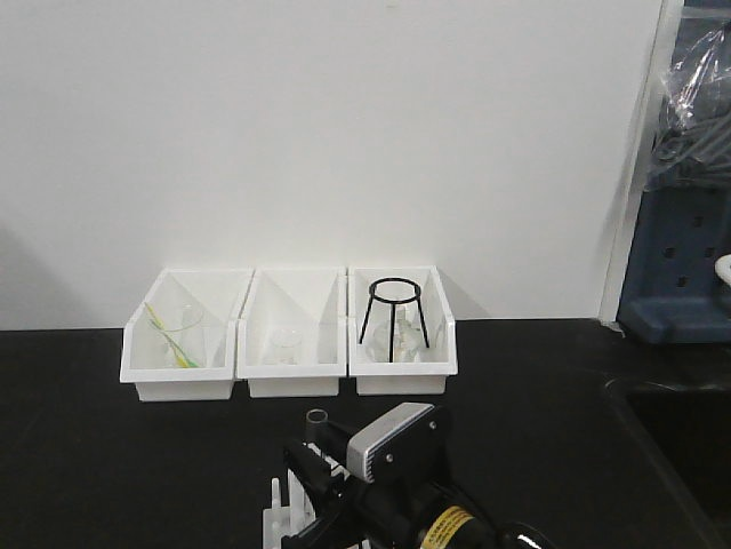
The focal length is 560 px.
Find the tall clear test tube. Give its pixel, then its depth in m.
(318, 426), 0.472 m
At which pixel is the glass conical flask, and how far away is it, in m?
(407, 344), 0.910 m
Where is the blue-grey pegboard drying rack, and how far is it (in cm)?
(672, 294), 99.6 cm
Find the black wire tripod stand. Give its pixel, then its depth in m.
(416, 297), 0.988 m
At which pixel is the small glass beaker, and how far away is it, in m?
(287, 343), 0.942 m
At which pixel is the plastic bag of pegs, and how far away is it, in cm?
(692, 133), 82.1 cm
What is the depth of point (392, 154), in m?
0.903
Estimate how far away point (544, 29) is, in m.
0.842
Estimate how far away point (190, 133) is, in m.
0.881
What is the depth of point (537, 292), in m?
1.014
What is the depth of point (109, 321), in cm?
101.2
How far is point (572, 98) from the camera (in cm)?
88.6
